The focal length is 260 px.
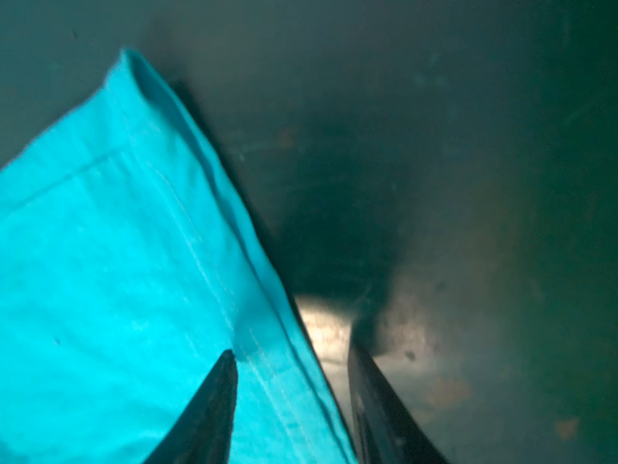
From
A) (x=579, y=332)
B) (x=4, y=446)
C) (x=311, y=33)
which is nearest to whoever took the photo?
(x=311, y=33)

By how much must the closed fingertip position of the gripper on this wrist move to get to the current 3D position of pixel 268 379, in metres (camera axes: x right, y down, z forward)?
(-0.006, 0.006, 0.004)

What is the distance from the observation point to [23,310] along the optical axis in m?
0.098

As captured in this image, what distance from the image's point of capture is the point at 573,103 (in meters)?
0.069

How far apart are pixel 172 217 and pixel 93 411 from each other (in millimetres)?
103

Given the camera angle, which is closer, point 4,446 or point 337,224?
point 337,224

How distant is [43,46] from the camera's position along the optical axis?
0.229 ft

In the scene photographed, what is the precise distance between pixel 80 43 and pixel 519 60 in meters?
0.119

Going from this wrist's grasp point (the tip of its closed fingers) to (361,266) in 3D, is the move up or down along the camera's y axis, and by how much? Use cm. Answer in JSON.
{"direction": "up", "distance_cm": 3.7}

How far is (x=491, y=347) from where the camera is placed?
0.300 ft

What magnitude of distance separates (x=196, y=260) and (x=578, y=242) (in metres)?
0.114

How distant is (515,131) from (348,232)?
0.049 metres

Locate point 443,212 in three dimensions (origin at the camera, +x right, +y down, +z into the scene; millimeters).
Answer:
(38, -6, 79)

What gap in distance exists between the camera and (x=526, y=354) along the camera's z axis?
0.091 metres

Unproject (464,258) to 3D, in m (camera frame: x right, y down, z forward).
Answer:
(0.046, 0.007, 0.083)

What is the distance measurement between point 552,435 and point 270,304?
106mm

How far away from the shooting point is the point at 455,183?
76 mm

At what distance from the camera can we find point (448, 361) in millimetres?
94

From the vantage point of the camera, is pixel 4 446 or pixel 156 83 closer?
pixel 156 83

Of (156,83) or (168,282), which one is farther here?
(168,282)

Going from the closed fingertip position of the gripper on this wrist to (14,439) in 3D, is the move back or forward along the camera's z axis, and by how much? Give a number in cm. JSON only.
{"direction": "forward", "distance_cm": 2.8}

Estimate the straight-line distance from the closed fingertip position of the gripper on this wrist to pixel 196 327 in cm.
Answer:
3.5

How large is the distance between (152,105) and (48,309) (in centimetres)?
9.2

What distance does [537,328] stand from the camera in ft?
0.289

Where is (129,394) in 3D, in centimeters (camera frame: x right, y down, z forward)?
(-7.9, 6.6, 10.9)

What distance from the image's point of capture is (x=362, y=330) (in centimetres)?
9.3

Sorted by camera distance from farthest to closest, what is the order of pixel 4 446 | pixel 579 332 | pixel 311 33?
pixel 4 446
pixel 579 332
pixel 311 33
